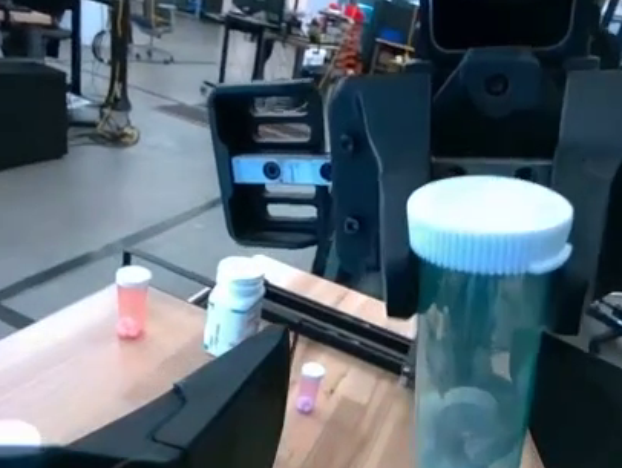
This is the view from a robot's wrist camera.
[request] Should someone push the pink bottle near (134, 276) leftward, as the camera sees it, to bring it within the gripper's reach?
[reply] No
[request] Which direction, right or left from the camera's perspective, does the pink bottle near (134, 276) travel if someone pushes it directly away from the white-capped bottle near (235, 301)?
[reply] Left
